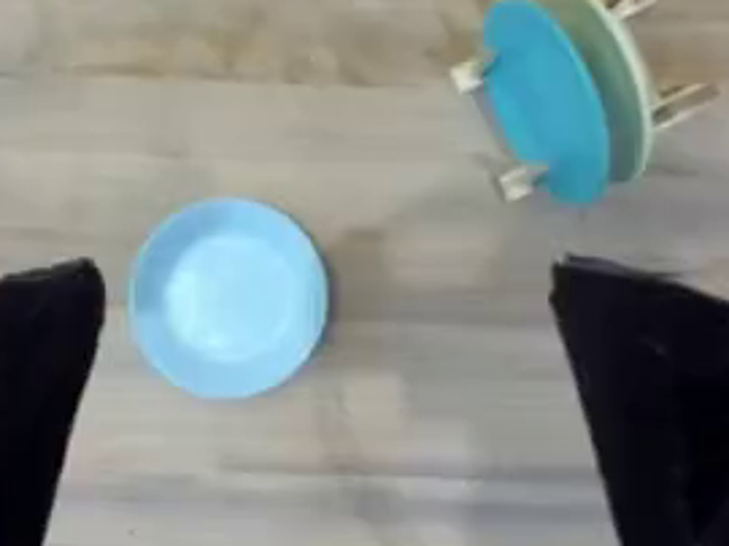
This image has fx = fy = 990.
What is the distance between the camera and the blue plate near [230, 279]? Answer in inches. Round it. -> 22
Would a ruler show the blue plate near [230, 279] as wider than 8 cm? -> Yes
